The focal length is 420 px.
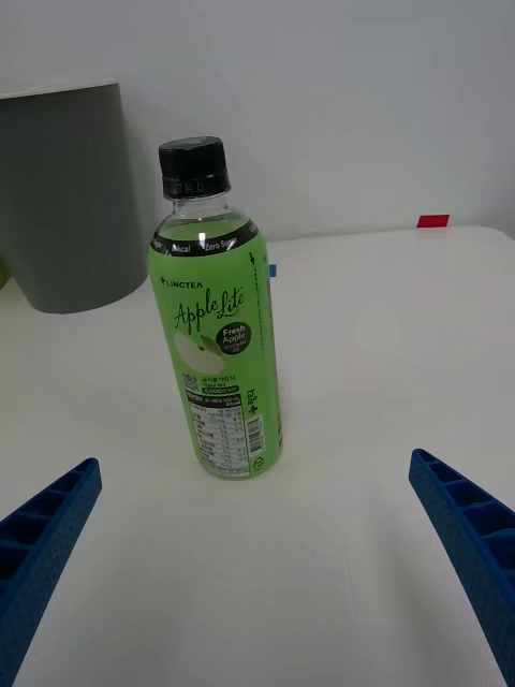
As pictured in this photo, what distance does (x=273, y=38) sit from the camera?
1.599ft

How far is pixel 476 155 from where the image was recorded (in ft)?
1.841

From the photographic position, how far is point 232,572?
23.0 centimetres

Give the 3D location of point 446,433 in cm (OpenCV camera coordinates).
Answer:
(13.7, 6.1, 29.7)

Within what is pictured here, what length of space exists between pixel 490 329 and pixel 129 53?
1.669 ft

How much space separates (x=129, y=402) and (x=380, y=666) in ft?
0.828

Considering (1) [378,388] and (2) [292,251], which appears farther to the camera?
(2) [292,251]

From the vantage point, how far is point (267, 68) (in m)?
0.505

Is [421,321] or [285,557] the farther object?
[421,321]

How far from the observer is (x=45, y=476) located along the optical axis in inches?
11.69

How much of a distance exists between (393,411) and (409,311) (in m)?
0.152

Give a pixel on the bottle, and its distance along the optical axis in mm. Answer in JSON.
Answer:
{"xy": [217, 322], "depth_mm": 206}

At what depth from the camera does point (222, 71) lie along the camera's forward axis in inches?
19.96

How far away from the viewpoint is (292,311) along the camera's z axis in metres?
0.455

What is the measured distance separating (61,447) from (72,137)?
0.287 meters

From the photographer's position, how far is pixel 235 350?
21.8 centimetres

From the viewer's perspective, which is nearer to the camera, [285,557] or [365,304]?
[285,557]

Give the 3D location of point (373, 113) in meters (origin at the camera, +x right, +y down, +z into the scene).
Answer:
(0.154, -0.298, 0.533)
